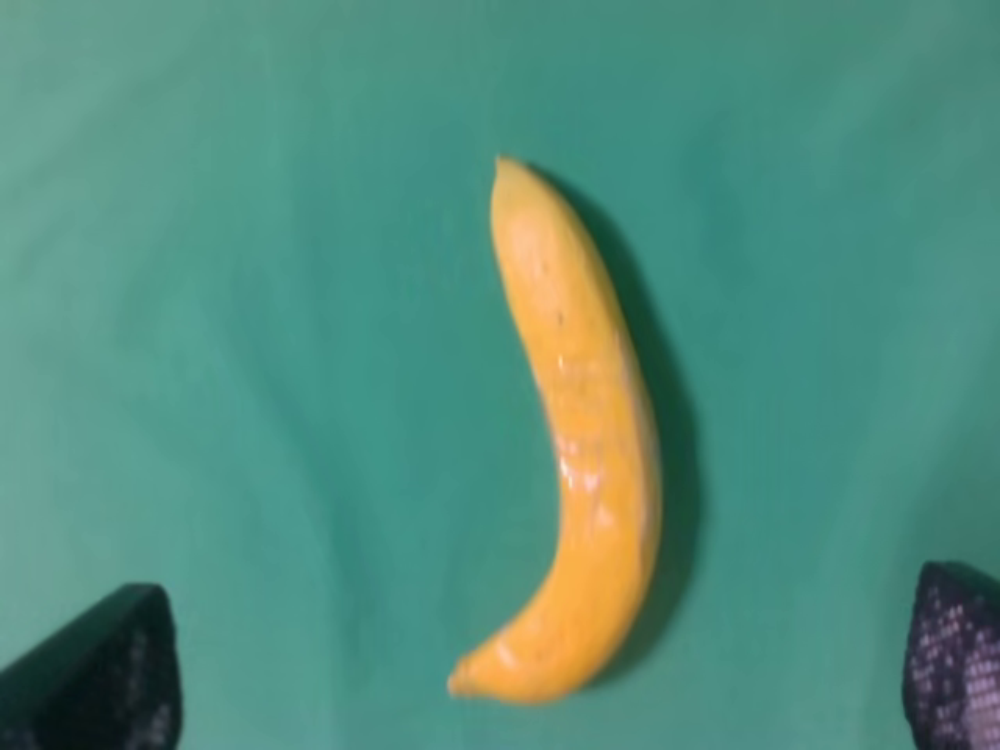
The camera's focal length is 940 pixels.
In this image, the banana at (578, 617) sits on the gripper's right.
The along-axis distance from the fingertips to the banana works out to 153 millimetres.
